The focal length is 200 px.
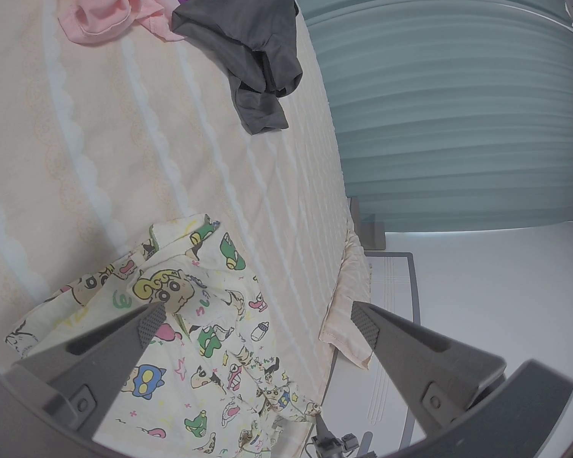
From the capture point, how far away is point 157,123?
152 millimetres

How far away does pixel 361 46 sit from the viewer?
0.937 m

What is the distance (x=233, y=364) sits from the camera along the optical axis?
0.826ft

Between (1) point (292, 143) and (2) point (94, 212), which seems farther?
(1) point (292, 143)

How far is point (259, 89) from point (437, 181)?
1.588 m

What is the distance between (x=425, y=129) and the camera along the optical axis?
1.131 meters

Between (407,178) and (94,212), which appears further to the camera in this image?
(407,178)

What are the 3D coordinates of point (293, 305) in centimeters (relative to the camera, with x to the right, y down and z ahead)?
(1.8, 18.2, 46.0)

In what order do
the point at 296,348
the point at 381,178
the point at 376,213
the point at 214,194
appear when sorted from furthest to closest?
the point at 376,213, the point at 381,178, the point at 296,348, the point at 214,194

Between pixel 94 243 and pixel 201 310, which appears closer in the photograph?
pixel 94 243

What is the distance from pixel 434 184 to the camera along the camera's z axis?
4.380 ft

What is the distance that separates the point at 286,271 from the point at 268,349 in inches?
6.40

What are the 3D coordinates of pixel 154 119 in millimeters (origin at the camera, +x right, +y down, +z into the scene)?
(-128, -108, 149)

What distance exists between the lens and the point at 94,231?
0.109 m

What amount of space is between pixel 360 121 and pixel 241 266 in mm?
1431

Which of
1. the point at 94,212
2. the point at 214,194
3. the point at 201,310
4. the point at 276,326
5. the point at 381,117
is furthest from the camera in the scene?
the point at 381,117

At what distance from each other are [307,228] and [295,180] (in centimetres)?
14.6

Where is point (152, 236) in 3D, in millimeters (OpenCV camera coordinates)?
(-123, 9, 157)

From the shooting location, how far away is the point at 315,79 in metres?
0.758

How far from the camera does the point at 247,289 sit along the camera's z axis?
0.252 metres

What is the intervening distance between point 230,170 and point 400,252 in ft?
5.110

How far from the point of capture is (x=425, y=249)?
4.664 feet

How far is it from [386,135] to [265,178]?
131.4 centimetres
